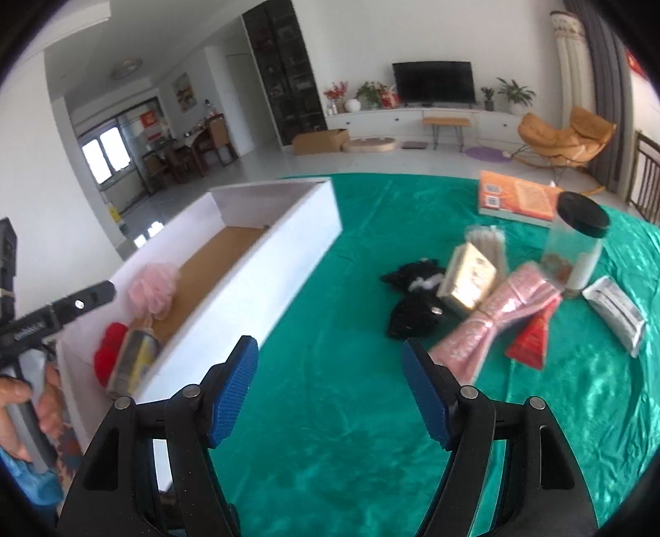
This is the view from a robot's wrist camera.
Operator: i need the depth for point (181, 113)
Report lengths in cm.
Robot: 367.4
Operator: Tell me the distance between the pink wrapped packet located at (499, 318) and the box located at (256, 281). Report lengths in cm.
Robot: 24.6
Operator: Depth comparison between the sponge located at (155, 289) and the green cloth located at (351, 413): which is farther?
Robot: sponge
Operator: How far from the camera would you say point (415, 72) is? Report lengths in cm.
Robot: 196.0
Operator: Which of the red packet located at (532, 339) and the box located at (256, 281) is at the front, depth-wise?
Robot: red packet
Operator: Distance between the sponge located at (155, 289) and the green cloth located at (351, 413) please
Report lengths in cm.
Robot: 33.3
Operator: Report the depth value at the orange book located at (518, 198). Report lengths in cm.
Robot: 34.8
